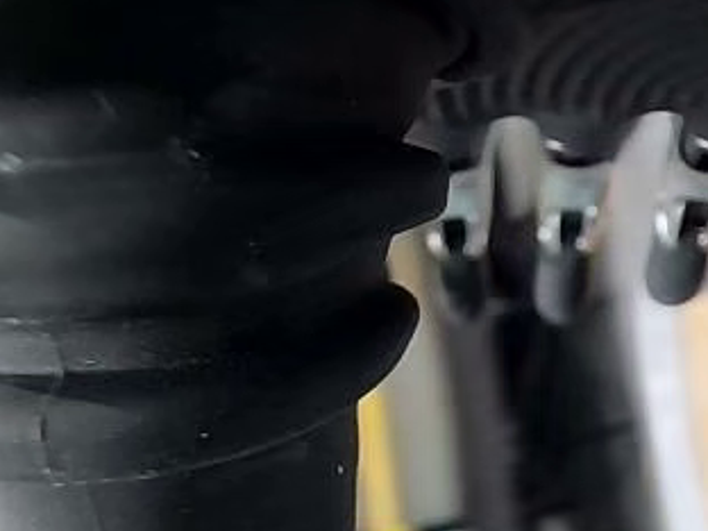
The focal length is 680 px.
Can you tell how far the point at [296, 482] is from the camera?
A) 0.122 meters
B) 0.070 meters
B)

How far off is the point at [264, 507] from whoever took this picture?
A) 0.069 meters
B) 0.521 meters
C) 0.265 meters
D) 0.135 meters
A)

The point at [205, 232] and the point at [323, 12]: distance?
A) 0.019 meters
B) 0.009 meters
A)

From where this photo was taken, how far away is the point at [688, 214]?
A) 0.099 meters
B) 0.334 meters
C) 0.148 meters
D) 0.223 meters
C)

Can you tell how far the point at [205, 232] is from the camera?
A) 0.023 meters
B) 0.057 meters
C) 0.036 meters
B)

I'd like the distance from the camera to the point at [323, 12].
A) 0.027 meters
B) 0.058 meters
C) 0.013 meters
B)

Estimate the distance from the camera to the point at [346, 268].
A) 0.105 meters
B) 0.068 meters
B)

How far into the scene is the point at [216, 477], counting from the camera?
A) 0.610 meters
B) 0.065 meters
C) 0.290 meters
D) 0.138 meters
B)

